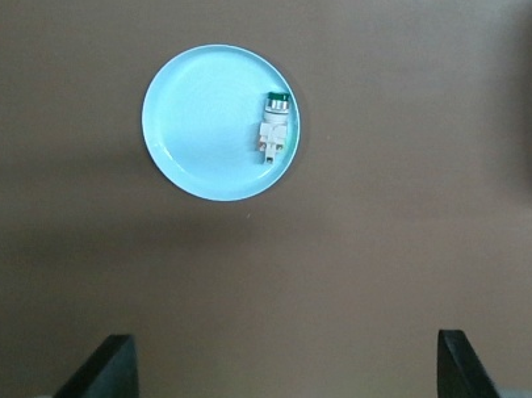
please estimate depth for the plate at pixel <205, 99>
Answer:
60.1 cm
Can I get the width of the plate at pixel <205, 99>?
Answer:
18.5 cm
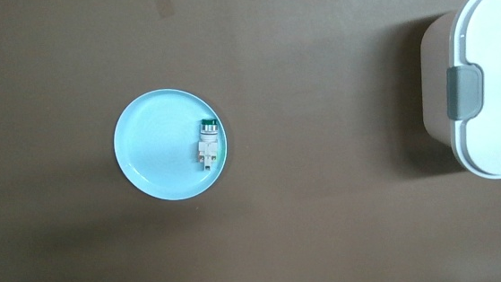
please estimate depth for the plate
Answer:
57.8 cm
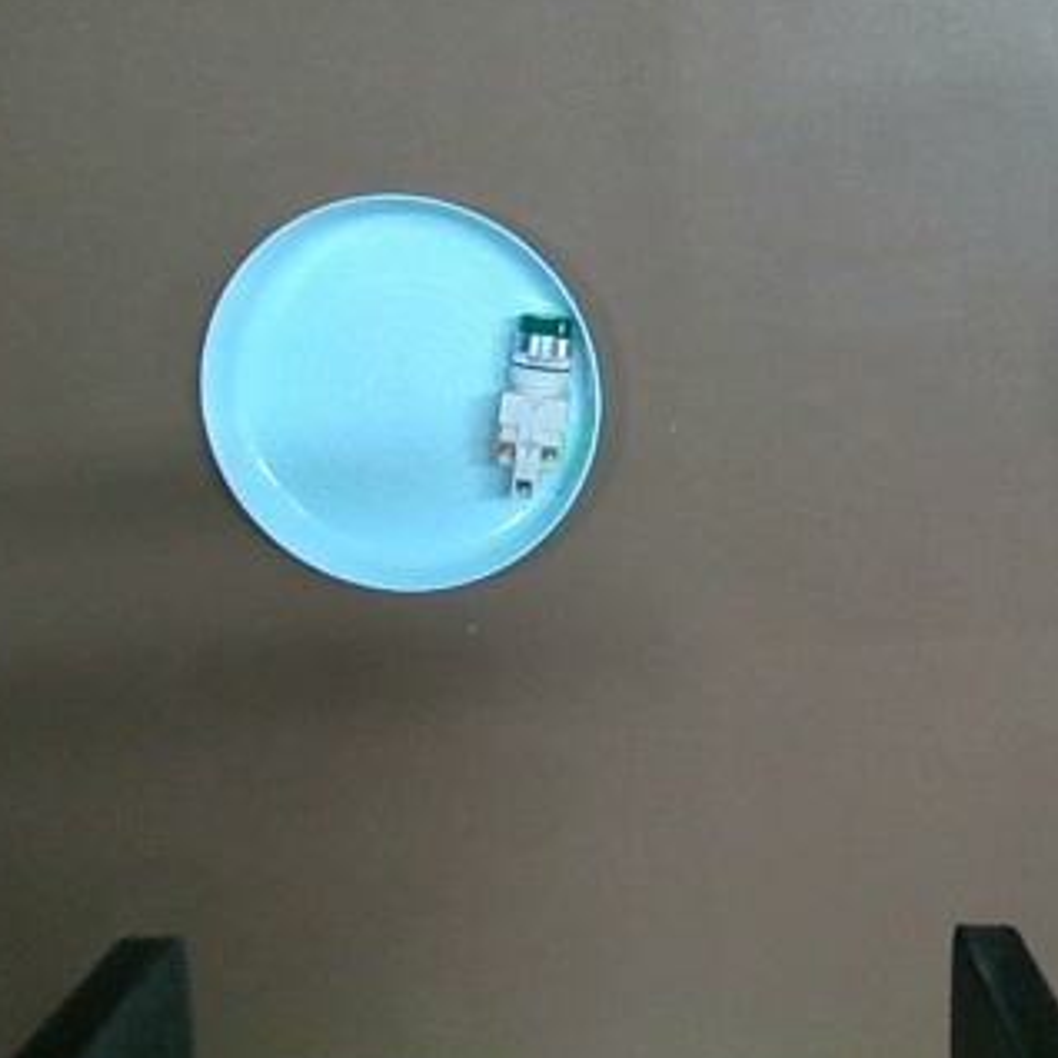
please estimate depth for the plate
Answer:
60.0 cm
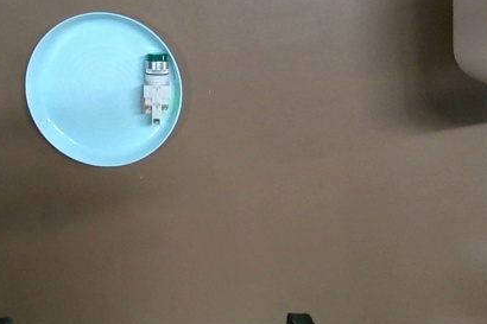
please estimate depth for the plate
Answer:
55.3 cm
